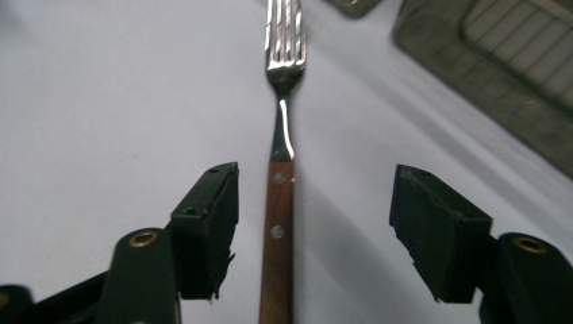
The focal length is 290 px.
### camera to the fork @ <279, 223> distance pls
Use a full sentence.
The depth of the fork @ <279, 223> is 140 mm.

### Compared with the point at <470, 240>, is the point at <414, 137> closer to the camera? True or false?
False.

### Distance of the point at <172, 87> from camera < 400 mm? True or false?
True.

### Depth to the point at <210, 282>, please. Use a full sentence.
The point at <210, 282> has a depth from the camera of 71 mm.

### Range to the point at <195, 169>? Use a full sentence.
The image puts the point at <195, 169> at a depth of 162 mm.

